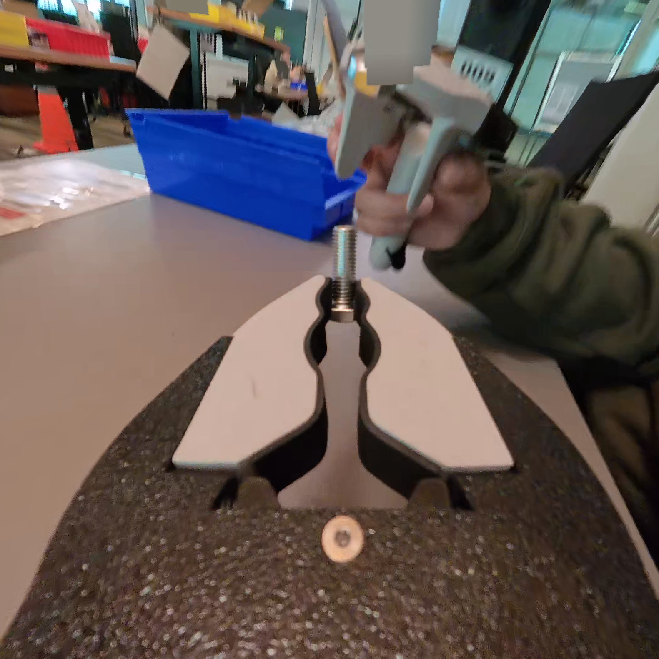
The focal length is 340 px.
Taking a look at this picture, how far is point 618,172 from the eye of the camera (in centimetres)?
309.8

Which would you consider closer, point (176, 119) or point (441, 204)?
point (441, 204)

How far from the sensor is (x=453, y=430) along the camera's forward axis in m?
0.069

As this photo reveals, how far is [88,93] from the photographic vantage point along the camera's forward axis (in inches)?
170.23

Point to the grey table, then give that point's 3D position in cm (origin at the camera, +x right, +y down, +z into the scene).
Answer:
(118, 298), at (-17.6, -2.7, 28.9)

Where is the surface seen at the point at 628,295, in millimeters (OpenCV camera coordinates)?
(238, -27, 254)

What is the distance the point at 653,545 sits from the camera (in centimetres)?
22.9

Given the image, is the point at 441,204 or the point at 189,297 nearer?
the point at 441,204

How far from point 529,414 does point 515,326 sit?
0.266 meters

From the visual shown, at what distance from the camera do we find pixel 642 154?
294.5cm

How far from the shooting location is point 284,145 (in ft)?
1.888

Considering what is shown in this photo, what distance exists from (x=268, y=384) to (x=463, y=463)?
0.147 feet

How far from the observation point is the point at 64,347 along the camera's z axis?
0.238m

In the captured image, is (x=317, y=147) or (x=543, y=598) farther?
(x=317, y=147)

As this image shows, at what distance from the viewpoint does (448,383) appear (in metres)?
0.079

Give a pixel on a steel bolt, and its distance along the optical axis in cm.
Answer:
(343, 254), 12.7 cm

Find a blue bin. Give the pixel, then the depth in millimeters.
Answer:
[239, 172], 420 millimeters

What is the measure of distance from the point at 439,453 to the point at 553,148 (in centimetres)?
148.7

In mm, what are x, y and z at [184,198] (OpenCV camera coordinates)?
(-207, -190, 482)

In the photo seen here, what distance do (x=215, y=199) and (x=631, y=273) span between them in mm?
468
